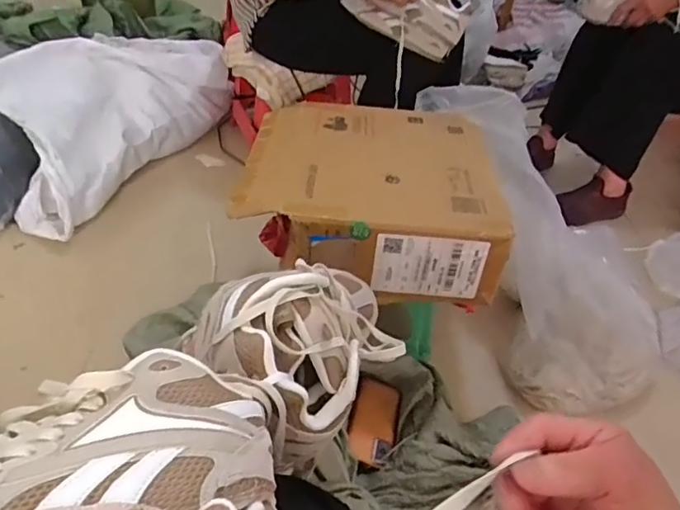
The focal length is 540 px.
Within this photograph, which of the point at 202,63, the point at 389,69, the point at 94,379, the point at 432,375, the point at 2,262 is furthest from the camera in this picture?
the point at 202,63

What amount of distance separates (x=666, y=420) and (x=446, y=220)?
618 mm

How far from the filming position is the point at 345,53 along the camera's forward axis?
1.245 metres

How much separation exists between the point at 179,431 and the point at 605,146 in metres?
1.494

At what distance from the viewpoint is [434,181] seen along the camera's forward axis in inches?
31.96

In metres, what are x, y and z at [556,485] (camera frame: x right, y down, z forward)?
(0.105, 0.111, 0.261)

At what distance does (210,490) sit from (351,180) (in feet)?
1.915

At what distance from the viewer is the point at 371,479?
2.585ft

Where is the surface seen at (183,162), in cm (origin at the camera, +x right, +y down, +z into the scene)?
(-41.7, -24.6, 145.4)

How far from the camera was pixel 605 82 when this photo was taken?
1.443 metres

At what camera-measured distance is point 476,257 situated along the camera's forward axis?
0.744m

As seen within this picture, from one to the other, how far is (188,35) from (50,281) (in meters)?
1.086

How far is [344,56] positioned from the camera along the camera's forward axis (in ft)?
4.114

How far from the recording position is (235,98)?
158.0cm

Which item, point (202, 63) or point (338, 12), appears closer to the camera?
point (338, 12)

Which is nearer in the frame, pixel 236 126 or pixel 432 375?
pixel 432 375

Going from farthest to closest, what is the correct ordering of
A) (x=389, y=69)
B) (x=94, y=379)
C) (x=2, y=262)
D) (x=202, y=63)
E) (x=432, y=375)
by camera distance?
(x=202, y=63), (x=389, y=69), (x=2, y=262), (x=432, y=375), (x=94, y=379)

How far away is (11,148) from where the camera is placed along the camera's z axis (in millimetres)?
1233

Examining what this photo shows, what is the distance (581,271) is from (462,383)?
11.49 inches

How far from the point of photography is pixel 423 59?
1211 mm

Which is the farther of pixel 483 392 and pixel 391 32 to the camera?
pixel 391 32

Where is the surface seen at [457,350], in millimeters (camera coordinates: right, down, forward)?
(224, 181, 1028)

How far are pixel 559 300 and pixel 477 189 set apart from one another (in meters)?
0.265
